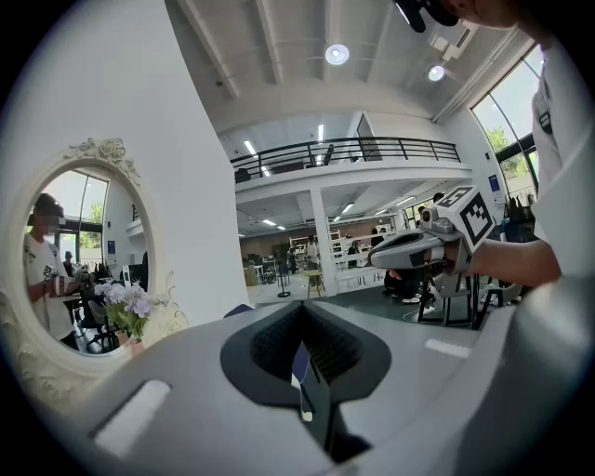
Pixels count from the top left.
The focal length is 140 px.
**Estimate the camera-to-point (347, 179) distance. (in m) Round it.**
about 2.8 meters

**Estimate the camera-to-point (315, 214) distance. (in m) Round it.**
about 2.8 meters

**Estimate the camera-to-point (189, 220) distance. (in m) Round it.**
about 0.6 meters

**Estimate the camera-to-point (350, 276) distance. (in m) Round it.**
about 3.1 meters

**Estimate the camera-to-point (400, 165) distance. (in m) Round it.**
about 2.6 meters

